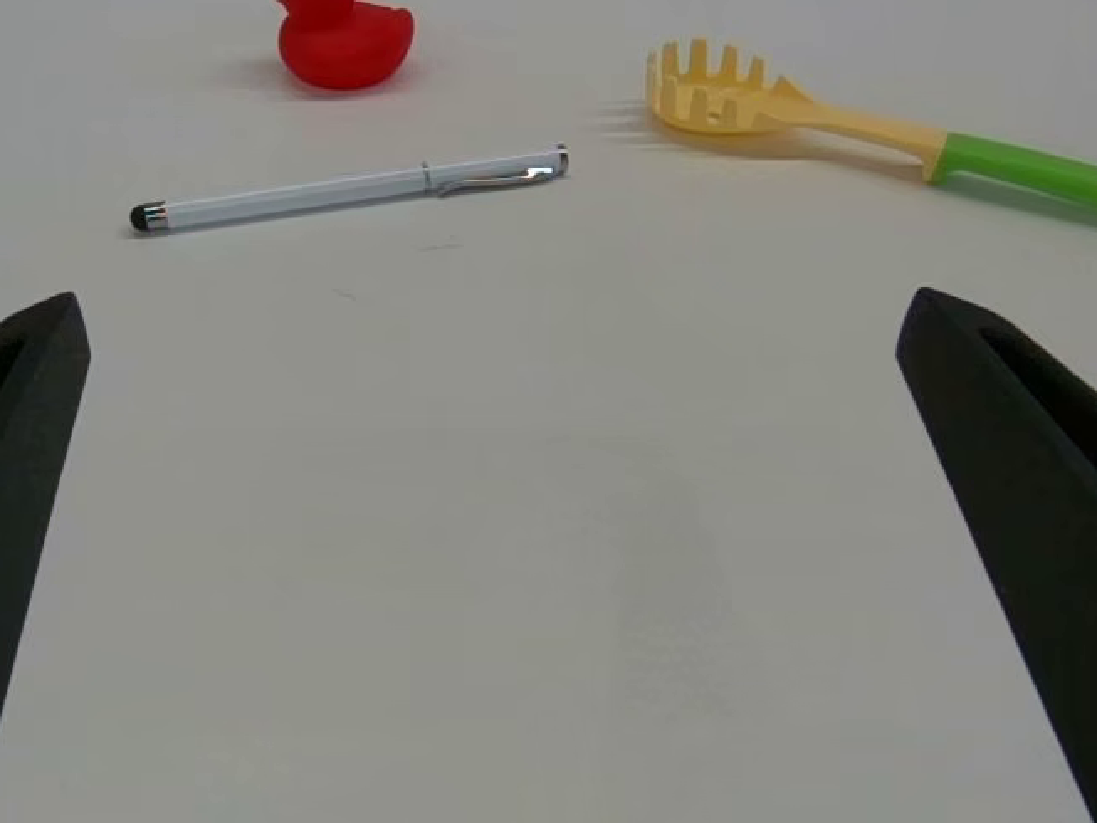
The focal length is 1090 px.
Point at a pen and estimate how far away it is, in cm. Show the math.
Location: (351, 192)
Opposite edges: (131, 223), (567, 163)
Size in pixels = √((567 - 131)² + (223 - 163)²) = 440 px
Physical size ≈ 14.0 cm
Distance from the camera = focal length × physical size / size in pixels = 1090 × 14.0 / 440 = 34.7 cm
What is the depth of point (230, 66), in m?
0.418
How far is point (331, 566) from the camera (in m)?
0.237
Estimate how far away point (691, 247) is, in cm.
32.3
